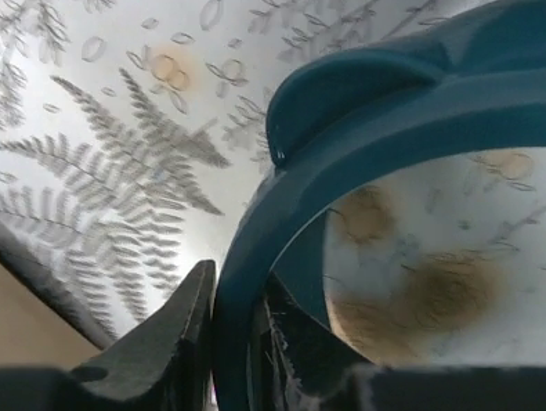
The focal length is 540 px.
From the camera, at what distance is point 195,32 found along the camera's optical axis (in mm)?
175

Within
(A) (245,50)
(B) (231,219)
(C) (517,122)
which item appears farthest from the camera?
(B) (231,219)

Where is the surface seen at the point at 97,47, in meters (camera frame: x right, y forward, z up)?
(-0.061, 0.184, 0.055)

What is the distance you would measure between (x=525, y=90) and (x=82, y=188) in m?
0.167

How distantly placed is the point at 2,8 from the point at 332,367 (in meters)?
0.178

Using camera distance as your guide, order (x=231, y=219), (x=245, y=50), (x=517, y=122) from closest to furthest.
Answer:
(x=517, y=122), (x=245, y=50), (x=231, y=219)

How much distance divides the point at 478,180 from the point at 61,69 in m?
0.147

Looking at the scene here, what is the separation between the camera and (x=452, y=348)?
0.640 feet

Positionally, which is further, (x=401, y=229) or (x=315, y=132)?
(x=401, y=229)

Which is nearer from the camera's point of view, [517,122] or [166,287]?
[517,122]

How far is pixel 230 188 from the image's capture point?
19.2 cm

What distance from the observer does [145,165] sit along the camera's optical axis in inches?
7.72

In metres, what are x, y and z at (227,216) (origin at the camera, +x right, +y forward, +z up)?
(-0.017, 0.196, -0.004)

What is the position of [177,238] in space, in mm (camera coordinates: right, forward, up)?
(-36, 204, -13)

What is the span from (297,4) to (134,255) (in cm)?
11.2

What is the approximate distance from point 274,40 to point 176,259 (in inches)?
3.54

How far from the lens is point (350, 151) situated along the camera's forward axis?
93 mm

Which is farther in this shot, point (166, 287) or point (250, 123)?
point (166, 287)

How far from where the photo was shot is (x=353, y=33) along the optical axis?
6.48 inches

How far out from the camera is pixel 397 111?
3.49 inches

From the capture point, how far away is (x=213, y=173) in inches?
7.53

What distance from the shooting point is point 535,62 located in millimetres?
85
